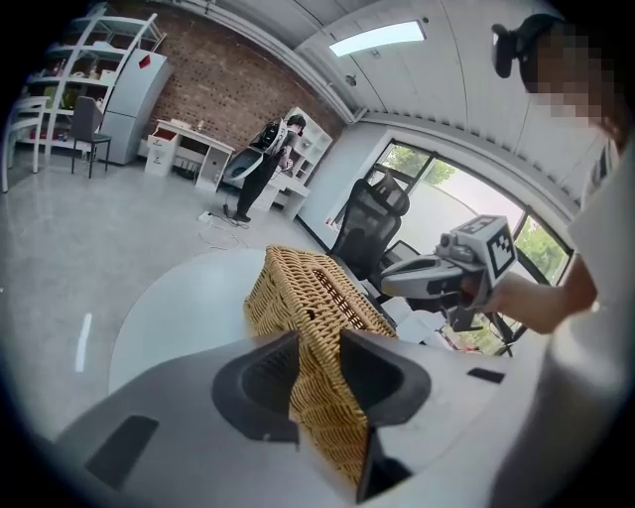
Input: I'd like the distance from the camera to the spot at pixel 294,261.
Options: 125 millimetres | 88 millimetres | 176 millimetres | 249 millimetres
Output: 176 millimetres
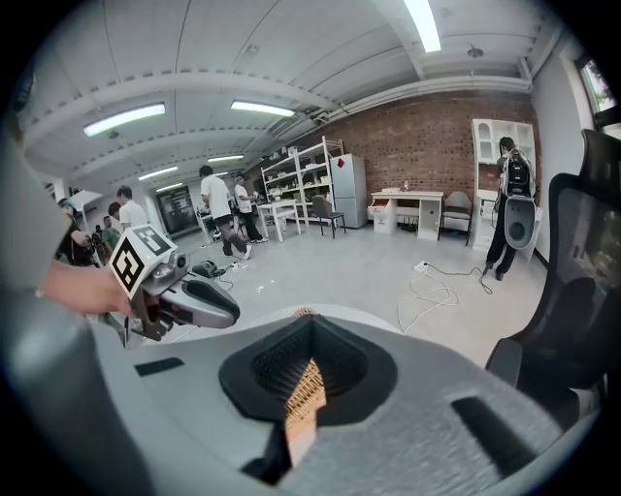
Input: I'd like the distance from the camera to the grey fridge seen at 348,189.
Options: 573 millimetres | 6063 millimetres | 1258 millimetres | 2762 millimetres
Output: 2762 millimetres
